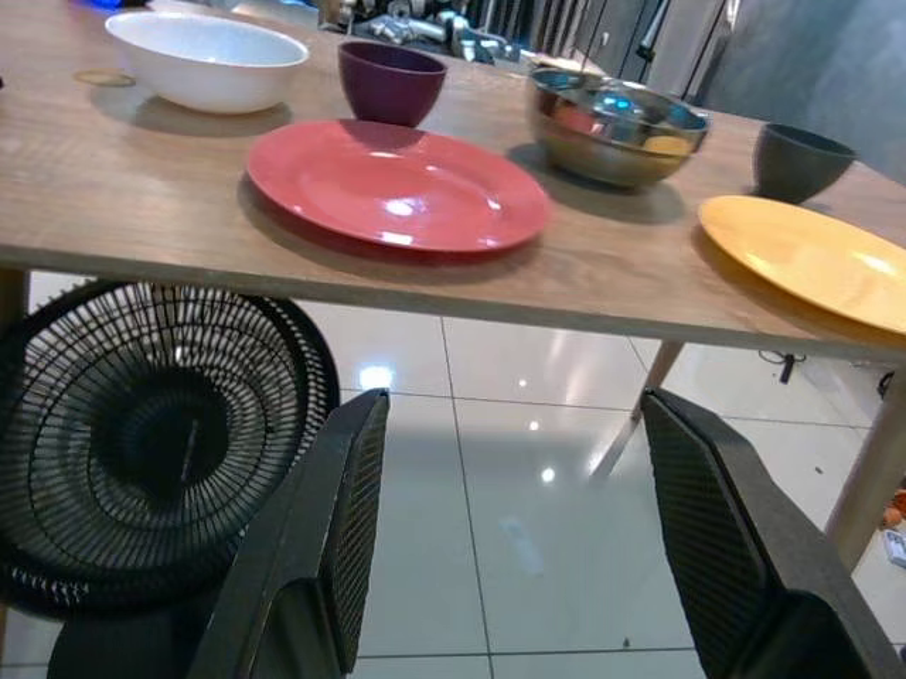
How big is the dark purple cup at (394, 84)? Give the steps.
True span ≈ 8.6 cm
Endpoints: (342, 77), (440, 91)
Span in the image = √((440 − 342)² + (91 − 77)²) = 99 px
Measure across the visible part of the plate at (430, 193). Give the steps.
True span ≈ 21.8 cm
Endpoints: (251, 155), (547, 218)
Span in the image = √((547 − 251)² + (218 − 155)²) = 303 px
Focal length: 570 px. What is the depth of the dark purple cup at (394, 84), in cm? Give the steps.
Distance = focal length × true span ÷ span in the image = 570 × 8.6 ÷ 99 = 49.5 cm
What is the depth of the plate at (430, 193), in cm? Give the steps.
Distance = focal length × true span ÷ span in the image = 570 × 21.8 ÷ 303 = 41.0 cm
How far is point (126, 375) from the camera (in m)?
0.50
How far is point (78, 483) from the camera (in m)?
0.50
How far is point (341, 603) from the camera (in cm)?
7.0
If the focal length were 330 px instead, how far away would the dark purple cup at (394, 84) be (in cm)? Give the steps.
Distance = focal length × true span ÷ span in the image = 330 × 8.6 ÷ 99 = 28.7 cm
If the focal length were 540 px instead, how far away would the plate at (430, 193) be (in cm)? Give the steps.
Distance = focal length × true span ÷ span in the image = 540 × 21.8 ÷ 303 = 38.9 cm
